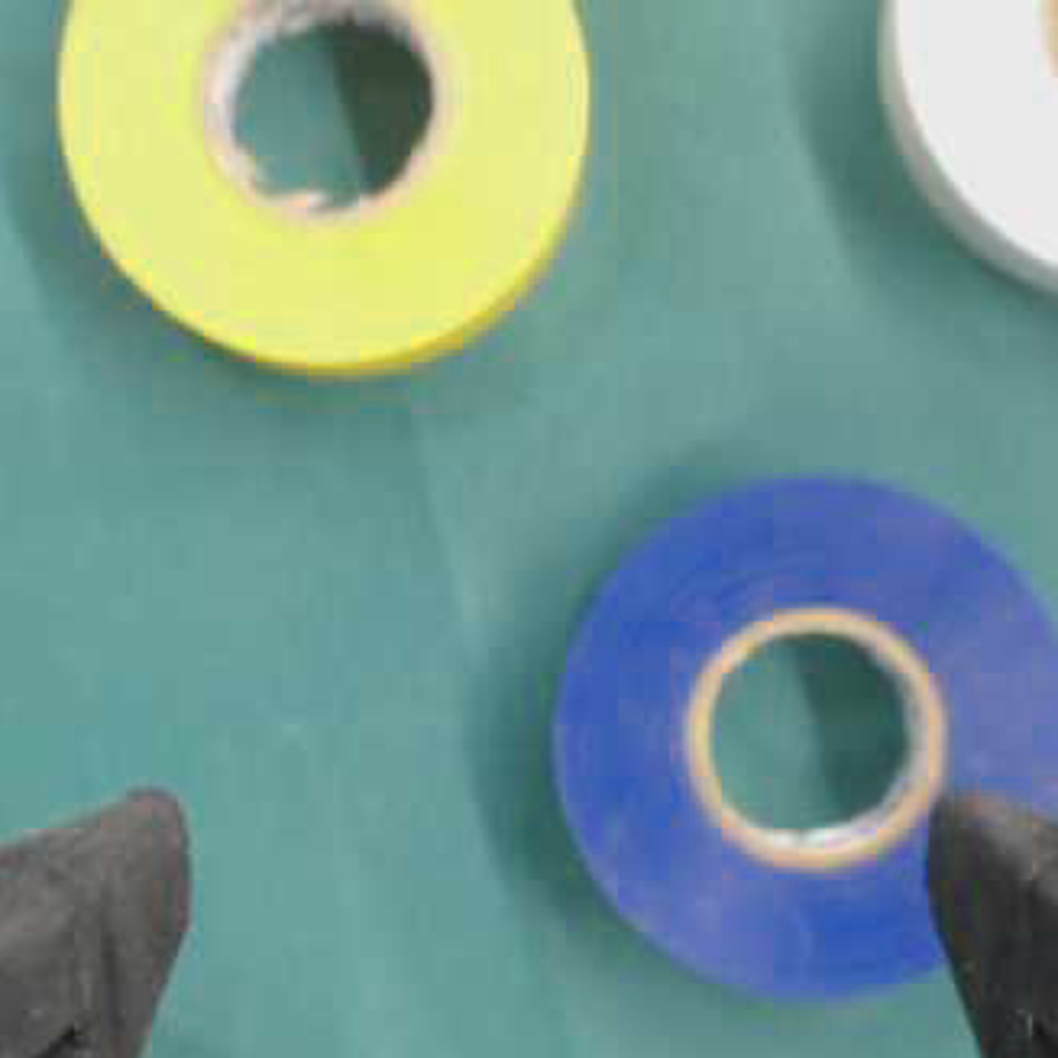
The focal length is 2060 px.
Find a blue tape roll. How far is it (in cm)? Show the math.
Location: (820, 914)
Edge pixels: (645, 934), (967, 528)
Size in pixels = √((967 − 645)² + (934 − 528)²) = 518 px
Real size ≈ 7.4 cm
Distance from the camera = focal length × real size ÷ size in pixels = 2060 × 7.4 ÷ 518 = 29.4 cm
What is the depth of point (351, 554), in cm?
31.3
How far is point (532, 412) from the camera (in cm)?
31.1
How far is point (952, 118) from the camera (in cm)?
29.0
